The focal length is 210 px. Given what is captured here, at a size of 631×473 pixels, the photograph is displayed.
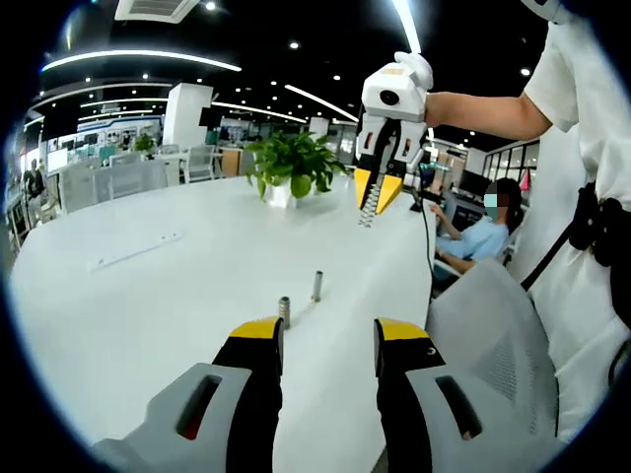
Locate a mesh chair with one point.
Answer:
[493,335]

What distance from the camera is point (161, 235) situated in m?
0.434

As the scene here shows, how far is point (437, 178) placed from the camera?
443.7cm

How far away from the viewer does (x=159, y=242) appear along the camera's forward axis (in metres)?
0.402

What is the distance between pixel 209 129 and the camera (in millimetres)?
3356

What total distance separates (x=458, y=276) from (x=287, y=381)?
944 mm

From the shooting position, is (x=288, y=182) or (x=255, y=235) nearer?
(x=255, y=235)

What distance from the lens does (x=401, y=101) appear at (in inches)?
7.47

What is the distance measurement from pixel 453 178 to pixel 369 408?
17.584 ft

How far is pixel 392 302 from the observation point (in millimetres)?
376

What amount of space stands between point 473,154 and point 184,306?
22.075ft

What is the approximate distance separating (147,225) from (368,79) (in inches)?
26.15

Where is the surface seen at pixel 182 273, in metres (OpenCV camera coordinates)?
(-0.277, 0.082, 0.334)

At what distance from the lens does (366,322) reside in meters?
0.317

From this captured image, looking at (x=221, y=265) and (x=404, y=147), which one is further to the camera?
(x=221, y=265)

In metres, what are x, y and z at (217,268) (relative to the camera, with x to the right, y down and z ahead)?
(-0.216, 0.074, 0.377)

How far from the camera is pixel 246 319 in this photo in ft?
0.919
